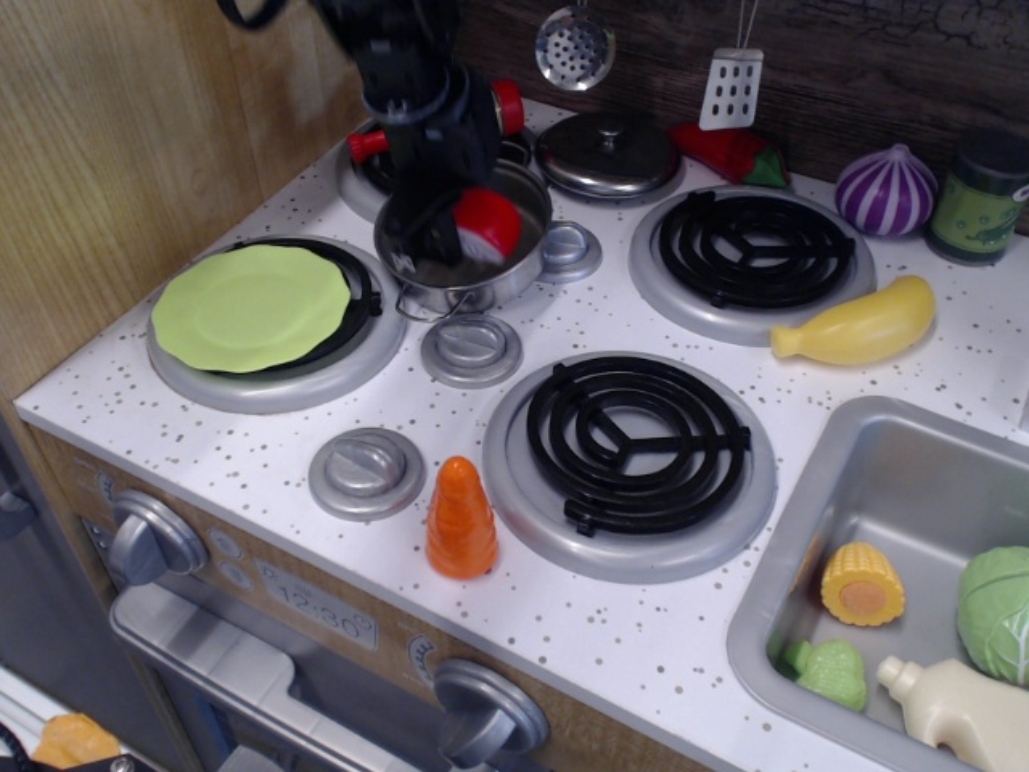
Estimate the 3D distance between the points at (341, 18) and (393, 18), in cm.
2.1
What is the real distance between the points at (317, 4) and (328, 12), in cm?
1.1
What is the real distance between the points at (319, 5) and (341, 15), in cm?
1.4
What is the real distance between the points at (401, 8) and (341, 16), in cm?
2.3
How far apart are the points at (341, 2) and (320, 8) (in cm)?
2.9
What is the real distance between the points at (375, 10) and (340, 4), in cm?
1.4
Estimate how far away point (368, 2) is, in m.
0.355
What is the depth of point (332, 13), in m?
0.375
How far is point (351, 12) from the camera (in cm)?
37.1
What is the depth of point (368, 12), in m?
0.370
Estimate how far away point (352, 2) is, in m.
0.357
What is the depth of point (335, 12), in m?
0.372
